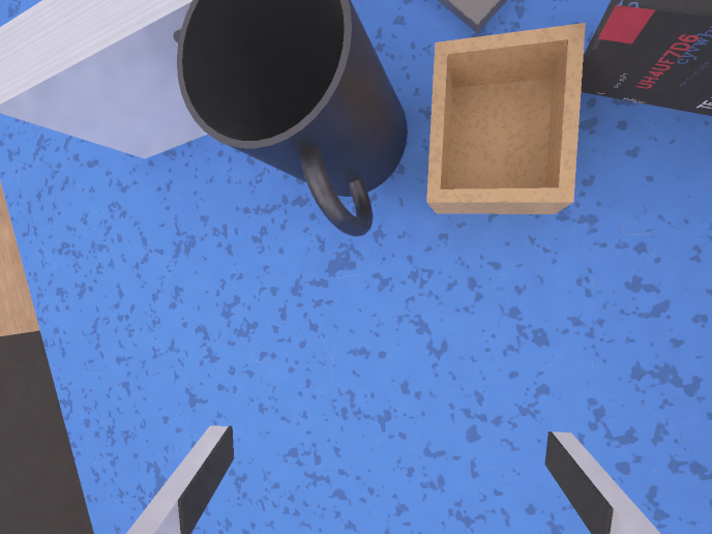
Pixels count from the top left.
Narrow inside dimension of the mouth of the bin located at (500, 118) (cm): 5.6
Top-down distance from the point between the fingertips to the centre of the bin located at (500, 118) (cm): 13.2
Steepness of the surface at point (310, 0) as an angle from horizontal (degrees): 90
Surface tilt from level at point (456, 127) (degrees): 0
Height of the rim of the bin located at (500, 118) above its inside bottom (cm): 3.6
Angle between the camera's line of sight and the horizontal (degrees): 70
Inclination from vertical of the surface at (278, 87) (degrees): 0
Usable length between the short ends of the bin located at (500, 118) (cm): 7.0
